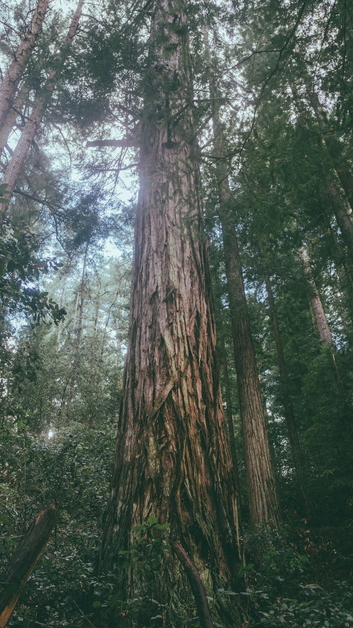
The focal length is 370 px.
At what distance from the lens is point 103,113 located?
19.4 ft

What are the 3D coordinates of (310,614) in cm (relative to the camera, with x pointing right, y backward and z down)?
(76, -204, 170)

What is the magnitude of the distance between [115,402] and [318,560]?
21.4ft

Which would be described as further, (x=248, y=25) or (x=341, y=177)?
(x=341, y=177)

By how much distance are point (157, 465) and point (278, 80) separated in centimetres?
333

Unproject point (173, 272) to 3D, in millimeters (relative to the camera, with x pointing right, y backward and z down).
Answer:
(-31, -3413, -382)

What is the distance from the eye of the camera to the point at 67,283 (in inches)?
1391

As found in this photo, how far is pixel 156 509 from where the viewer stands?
2419 mm

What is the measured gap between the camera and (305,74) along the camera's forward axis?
131 inches

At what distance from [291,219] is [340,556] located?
6171mm

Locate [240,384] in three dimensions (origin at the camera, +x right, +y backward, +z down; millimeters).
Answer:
(1317, -7543, 1463)

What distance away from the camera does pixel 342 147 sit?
3.51 m

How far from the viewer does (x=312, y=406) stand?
11.1 metres

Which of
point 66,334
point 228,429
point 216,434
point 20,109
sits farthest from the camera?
point 66,334

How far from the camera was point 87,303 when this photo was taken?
68.3 ft

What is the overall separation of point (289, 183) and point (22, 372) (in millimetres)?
3173

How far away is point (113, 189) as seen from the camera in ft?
21.9

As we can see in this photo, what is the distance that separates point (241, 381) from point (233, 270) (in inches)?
98.6

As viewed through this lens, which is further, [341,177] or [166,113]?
[341,177]

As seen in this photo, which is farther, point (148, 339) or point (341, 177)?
point (341, 177)

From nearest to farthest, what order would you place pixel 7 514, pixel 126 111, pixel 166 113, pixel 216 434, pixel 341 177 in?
1. pixel 216 434
2. pixel 166 113
3. pixel 7 514
4. pixel 126 111
5. pixel 341 177

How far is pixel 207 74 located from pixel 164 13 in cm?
104

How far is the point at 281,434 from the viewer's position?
1291 centimetres
